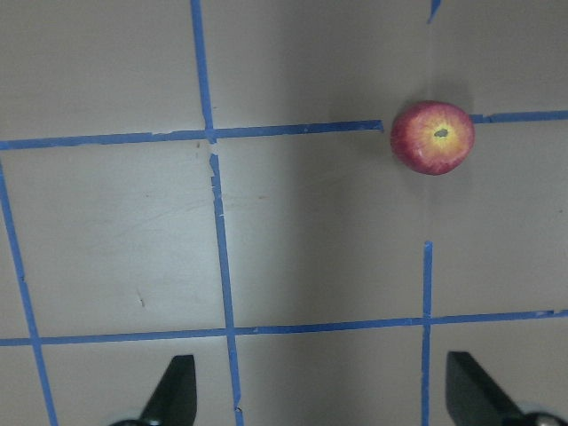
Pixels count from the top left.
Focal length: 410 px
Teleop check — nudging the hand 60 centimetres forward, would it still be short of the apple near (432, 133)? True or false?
False

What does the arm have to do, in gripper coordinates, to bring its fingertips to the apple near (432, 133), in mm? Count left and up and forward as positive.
[-123, 107, 242]

